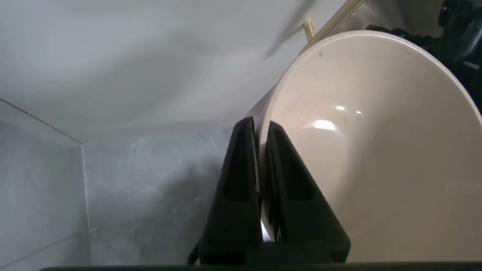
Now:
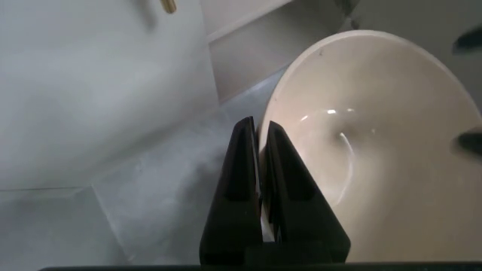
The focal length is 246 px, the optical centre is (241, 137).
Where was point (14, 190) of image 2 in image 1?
[42, 127]
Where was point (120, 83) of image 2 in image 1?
[208, 81]
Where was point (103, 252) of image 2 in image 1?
[73, 215]
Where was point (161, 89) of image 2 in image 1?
[222, 95]
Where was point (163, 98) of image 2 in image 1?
[214, 102]
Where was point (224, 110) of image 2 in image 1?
[230, 126]
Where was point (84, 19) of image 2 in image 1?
[243, 39]
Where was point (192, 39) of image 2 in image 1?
[275, 73]
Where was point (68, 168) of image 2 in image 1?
[97, 125]
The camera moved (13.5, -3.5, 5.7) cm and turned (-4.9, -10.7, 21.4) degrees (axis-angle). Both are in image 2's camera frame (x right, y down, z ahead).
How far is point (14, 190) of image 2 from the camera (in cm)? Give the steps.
Same point in image 1: (42, 127)
Lens distortion: small
With the camera's turn undone = (42, 127) rotated by (4.9, 10.7, -21.4) degrees = (113, 166)
Shift in x = 113 − 14 = 99 px
Pixels from centre = 113 − 241 = -128 px
Depth = (focal length × move right − pixels from centre × move ahead) / shift = (246 × 13.5 − (-128) × 5.7) / 99 = (3321 − (-729.6)) / 99 = 4050.6 / 99 = 40.9 cm
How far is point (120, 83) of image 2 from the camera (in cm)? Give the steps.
Same point in image 1: (208, 81)
Lens distortion: small
With the camera's turn undone = (208, 81) rotated by (4.9, 10.7, -21.4) degrees = (231, 68)
Shift in x = 231 − 120 = 111 px
Pixels from centre = 231 − 241 = -10 px
Depth = (focal length × move right − pixels from centre × move ahead) / shift = (246 × 13.5 − (-10) × 5.7) / 111 = (3321 − (-57)) / 111 = 3378 / 111 = 30.4 cm
